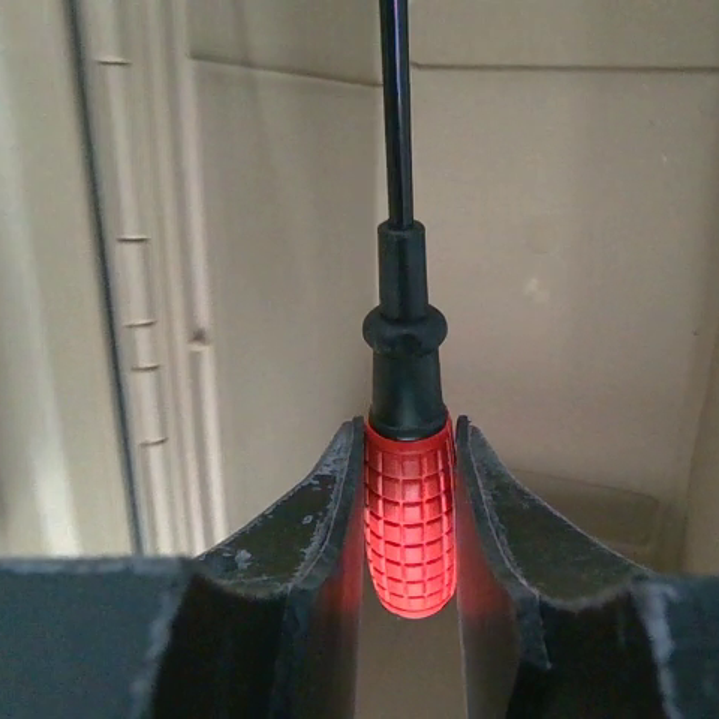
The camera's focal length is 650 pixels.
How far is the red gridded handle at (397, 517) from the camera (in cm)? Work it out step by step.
Actual size: about 1.2 cm
Edges: (364, 519), (454, 516)
Apparent size = sqrt((454 - 364)^2 + (519 - 516)^2) = 90 px
Distance = focal length * actual size / apparent size = 650 * 1.2 / 90 = 8.7 cm
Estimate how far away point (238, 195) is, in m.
0.25
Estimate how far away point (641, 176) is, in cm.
32.0
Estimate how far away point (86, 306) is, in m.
0.23
